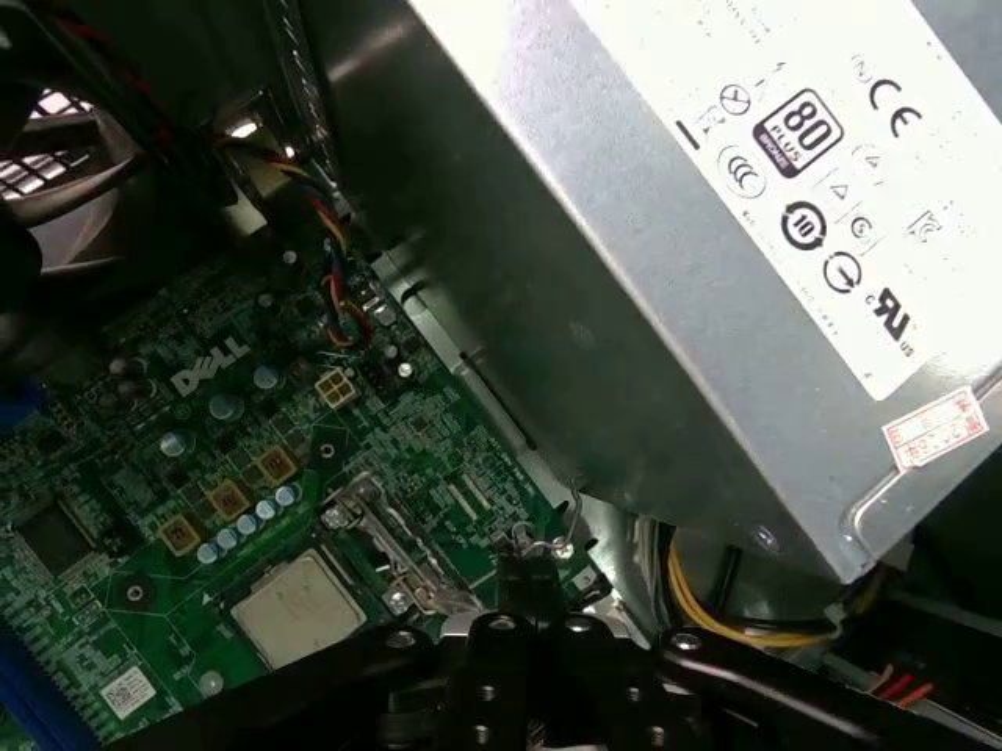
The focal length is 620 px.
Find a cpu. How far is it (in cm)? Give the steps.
Position in the image: (299, 607)
Endpoints: (256, 645), (338, 581)
Size in pixels = sqrt((338 - 256)**2 + (645 - 581)**2) = 104 px
Physical size ~ 3.2 cm
Distance = focal length * physical size / size in pixels = 620 * 3.2 / 104 = 19.1 cm
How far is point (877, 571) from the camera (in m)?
0.232
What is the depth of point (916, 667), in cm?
19.1
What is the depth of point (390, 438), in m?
0.213
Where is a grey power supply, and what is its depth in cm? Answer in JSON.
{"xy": [658, 265], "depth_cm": 8.0}
